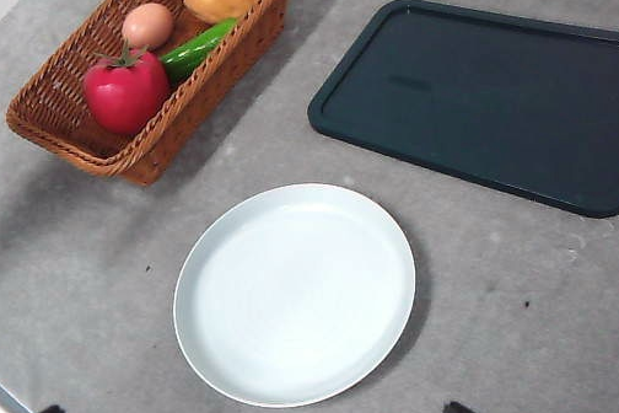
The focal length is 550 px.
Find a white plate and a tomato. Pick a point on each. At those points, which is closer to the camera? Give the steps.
White plate: at (295, 295), depth ≈ 42.5 cm
Tomato: at (125, 87), depth ≈ 49.8 cm
Depths: 42.5 < 49.8
Closer: white plate
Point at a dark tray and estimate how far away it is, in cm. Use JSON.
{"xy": [518, 106], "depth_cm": 43.5}
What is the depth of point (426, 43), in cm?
49.7
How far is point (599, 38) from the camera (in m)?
0.435
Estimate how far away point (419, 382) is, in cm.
36.8
